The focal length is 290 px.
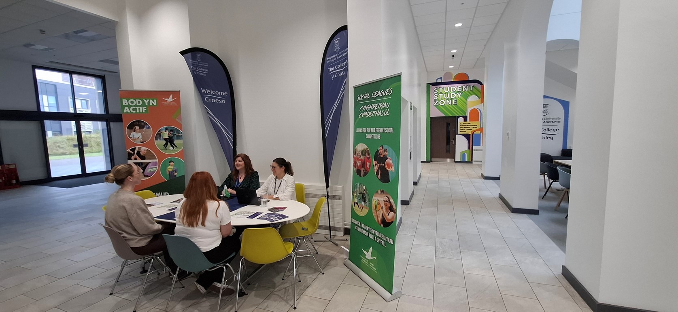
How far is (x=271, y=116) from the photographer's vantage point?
4.84 metres

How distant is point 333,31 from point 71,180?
37.7 ft

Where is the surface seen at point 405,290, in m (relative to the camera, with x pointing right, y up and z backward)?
(0.67, -1.37, -2.95)

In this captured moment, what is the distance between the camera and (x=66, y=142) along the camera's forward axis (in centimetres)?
1038

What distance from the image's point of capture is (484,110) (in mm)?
9352

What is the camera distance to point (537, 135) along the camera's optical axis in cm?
507

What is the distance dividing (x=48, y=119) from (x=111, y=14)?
731cm

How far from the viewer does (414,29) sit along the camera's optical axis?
698 cm

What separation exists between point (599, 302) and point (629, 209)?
85 centimetres

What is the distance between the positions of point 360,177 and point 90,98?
1272 centimetres

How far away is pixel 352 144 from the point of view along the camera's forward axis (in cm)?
368

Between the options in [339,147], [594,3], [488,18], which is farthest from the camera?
[488,18]

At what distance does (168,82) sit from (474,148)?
1192 cm

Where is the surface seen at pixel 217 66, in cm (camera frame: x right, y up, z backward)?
(-204, 150, -487)

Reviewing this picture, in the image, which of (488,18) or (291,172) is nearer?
(291,172)

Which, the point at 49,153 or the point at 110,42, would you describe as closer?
the point at 110,42

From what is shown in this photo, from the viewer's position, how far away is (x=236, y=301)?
2.62 metres

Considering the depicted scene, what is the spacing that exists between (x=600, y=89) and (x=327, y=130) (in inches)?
120

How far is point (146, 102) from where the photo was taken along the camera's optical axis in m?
4.96

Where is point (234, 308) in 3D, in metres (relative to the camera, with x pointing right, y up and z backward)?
(-0.98, -1.43, -2.72)

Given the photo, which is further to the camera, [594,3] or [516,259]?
[516,259]

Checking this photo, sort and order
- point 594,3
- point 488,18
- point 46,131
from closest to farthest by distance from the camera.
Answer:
point 594,3, point 488,18, point 46,131

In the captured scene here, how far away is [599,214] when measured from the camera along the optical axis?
250 centimetres
